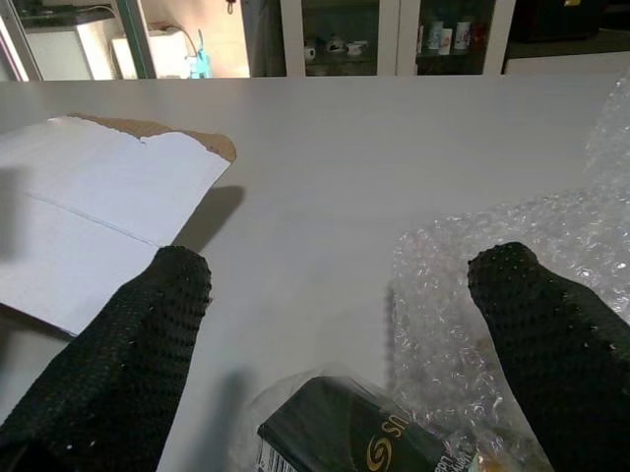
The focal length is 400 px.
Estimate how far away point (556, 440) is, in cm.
7.0
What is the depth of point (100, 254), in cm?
18.0
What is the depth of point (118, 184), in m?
0.213
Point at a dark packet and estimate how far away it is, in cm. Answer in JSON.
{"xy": [345, 443], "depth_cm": 9.5}
